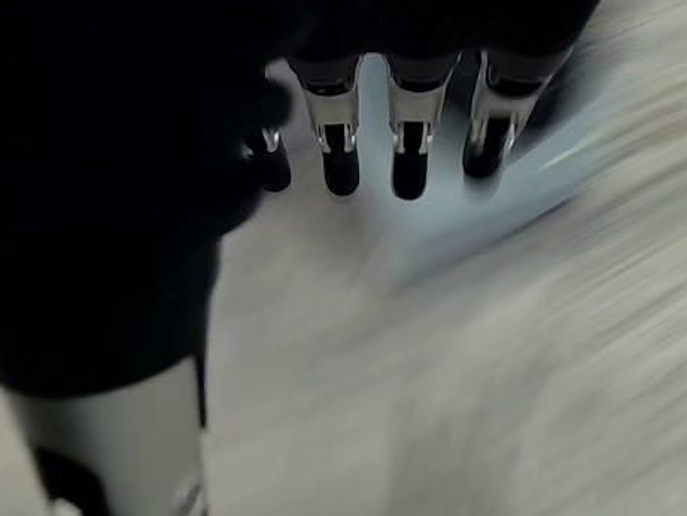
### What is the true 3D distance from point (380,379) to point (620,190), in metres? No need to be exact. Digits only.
0.73

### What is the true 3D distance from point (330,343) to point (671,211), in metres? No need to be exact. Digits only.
0.75

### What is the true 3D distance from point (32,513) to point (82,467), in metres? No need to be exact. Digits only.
0.77

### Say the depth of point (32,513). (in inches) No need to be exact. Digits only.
27

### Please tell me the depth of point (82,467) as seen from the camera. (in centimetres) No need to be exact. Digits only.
11

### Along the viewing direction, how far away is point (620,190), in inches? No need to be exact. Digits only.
41

